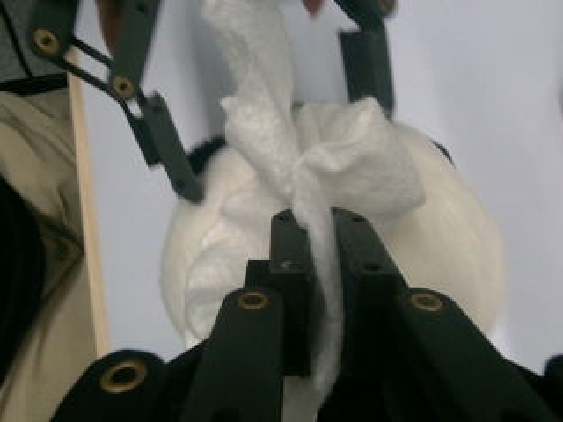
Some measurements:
Relative to the camera, is point 138,150 farther off than the white wipe at pixel 319,167? (Y/N)
Answer:
Y
If I'm looking through this camera, how far away is point 525,243, in centimeters? Reply in plain English.
Answer:
Point 525,243 sits about 24.0 centimeters away.
How far does the camera sit from point 502,106, in centimeters? Reply in plain English.
Answer:
It's about 26.5 centimeters away.
Tell me the distance from the viewpoint to point 352,181. Give it in centimeters. Reply in plain English.
Answer:
I'd say 10.6 centimeters.
Which object lies further away from the lens, point 504,65 or point 36,280? Reply in plain English.
Answer:
Point 36,280, it's more distant.
